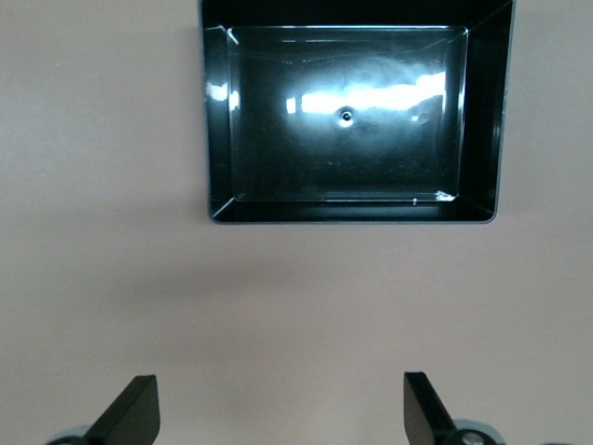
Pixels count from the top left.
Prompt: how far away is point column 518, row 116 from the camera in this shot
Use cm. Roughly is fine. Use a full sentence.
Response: The camera sees point column 518, row 116 at a depth of 52 cm.

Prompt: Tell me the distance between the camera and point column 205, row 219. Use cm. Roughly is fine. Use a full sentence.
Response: The range from the camera to point column 205, row 219 is 56 cm.

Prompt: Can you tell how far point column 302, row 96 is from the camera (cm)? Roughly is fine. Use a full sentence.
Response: The camera sees point column 302, row 96 at a depth of 53 cm.

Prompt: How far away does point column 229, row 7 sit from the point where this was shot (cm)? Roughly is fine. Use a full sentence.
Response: The z-distance from the camera to point column 229, row 7 is 46 cm.

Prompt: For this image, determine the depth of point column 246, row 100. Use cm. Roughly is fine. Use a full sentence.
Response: Measured from the camera, point column 246, row 100 is 53 cm away.

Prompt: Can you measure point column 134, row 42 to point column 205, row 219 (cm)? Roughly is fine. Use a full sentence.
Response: The 3D distance between point column 134, row 42 and point column 205, row 219 comes to 23 cm.

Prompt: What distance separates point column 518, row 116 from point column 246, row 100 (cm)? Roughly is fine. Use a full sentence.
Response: The vector from point column 518, row 116 to point column 246, row 100 has a length of 35 cm.

